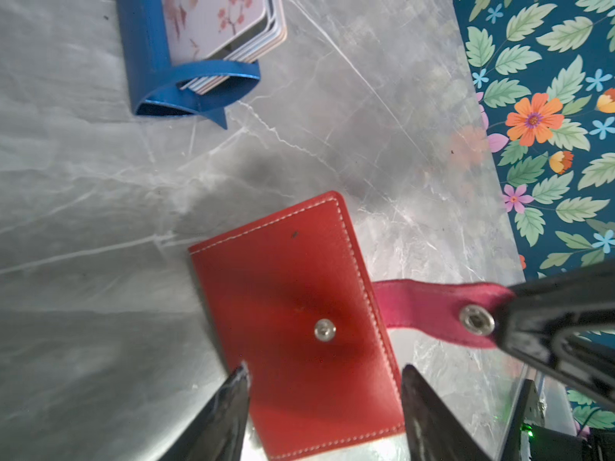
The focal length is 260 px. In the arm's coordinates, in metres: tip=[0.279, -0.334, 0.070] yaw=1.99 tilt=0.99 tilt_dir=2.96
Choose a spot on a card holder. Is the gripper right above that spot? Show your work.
Card holder: pixel (300, 303)
Where the gripper would land: (296, 367)
Error right in the image ≈ -0.006 m
Error up in the image ≈ 0.026 m
Image right, in the arm's axes = (cos(yaw), sin(yaw)) = (cos(1.99), sin(1.99)) = (-0.407, 0.913)
Image up, in the arm's axes = (-sin(yaw), cos(yaw)) = (-0.913, -0.407)
Move = error right × image right + error up × image up = -0.006 × (-0.407, 0.913) + 0.026 × (-0.913, -0.407) = (-0.021, -0.016) m
Goal = tip + move = (0.279, -0.334) + (-0.021, -0.016) = (0.258, -0.350) m
Distance to move = √((-0.021)² + (-0.016)²) = 0.026 m
Lined up (within 0.02 m)? 0.026 ≥ 0.02, so no
